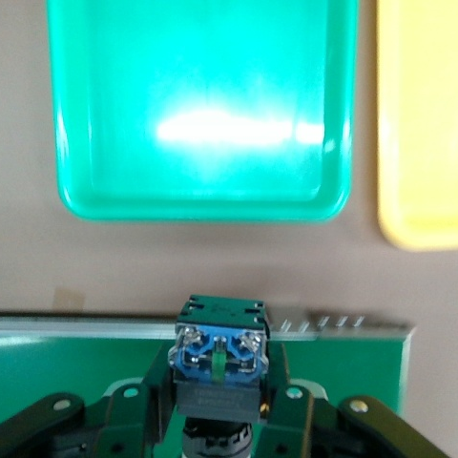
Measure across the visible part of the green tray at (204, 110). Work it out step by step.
Real span ≈ 25.0 cm
Opposite edges: (54, 110), (351, 110)
Apparent span = 351 − 54 = 297 px
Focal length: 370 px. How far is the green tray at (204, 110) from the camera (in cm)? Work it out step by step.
Depth = focal length × real span / apparent span = 370 × 25.0 / 297 = 31.1 cm
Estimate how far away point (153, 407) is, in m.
0.120
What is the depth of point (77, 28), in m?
0.314
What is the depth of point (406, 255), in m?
0.355
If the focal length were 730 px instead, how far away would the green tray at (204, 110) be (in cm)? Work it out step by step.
Depth = focal length × real span / apparent span = 730 × 25.0 / 297 = 61.4 cm
